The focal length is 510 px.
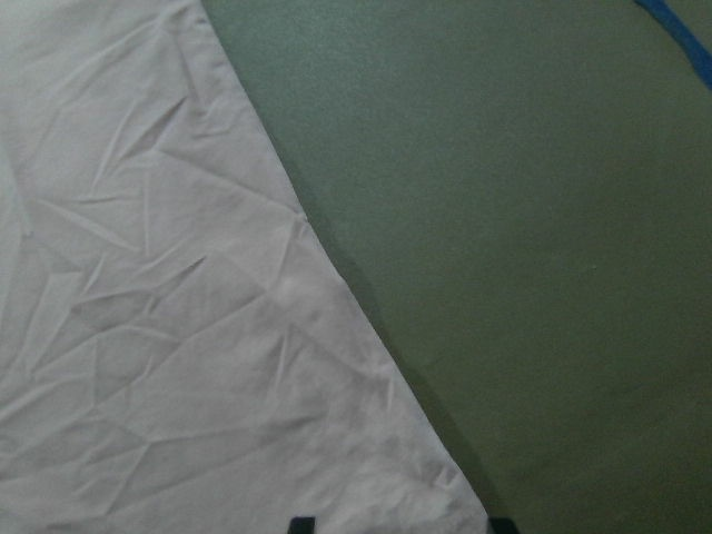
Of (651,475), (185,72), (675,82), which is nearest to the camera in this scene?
(651,475)

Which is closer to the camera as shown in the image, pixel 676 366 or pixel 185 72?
pixel 676 366

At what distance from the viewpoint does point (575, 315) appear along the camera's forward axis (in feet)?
0.658

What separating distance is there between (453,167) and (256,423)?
5.22 inches

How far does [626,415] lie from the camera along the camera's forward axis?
192 mm

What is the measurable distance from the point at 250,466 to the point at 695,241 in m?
0.196

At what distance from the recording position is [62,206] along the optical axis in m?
0.231

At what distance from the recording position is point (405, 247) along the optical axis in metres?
0.213

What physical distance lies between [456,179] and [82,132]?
0.171m

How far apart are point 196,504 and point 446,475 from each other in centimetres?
9.8

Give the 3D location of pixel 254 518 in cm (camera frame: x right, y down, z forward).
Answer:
(-4.0, 9.8, 19.9)

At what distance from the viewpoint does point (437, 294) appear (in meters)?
0.208

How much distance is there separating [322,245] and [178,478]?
4.32 inches

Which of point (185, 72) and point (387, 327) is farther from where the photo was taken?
point (185, 72)

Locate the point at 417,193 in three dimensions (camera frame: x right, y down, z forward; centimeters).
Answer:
(2.5, -3.0, 21.6)

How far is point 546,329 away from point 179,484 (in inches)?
6.19

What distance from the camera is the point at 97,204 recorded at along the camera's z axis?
230mm

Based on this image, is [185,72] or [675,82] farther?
[185,72]

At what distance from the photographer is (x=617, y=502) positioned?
187 millimetres

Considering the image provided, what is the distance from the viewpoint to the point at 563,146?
8.42 inches

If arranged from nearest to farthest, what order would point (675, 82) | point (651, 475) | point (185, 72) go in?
point (651, 475) < point (675, 82) < point (185, 72)

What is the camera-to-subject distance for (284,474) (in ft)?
0.659

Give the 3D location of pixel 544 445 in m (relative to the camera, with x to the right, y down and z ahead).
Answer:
(0.070, 0.068, 0.193)
